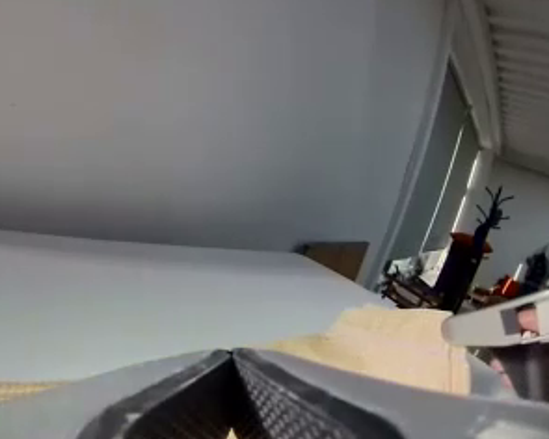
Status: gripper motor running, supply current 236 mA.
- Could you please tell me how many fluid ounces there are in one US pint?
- 16 fluid ounces
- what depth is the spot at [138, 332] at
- 0.273 m
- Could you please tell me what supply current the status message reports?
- The reported supply current is 236 mA.
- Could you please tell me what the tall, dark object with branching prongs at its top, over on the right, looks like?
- A coat rack or stand
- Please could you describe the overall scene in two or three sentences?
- The tilted view looks across a pale surface with a beige piece of cloth on it, and dark gripper fingers show at the bottom edge. A plain grey wall fills much of the upper part. On the right, the room opens up to show a window, a dark branching stand and some assorted items.
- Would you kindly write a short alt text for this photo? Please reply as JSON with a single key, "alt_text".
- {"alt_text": "Tilted view over a white surface with a beige cloth, a dark gripper in the foreground and a room in the background"}
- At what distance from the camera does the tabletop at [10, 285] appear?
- 0.241 m
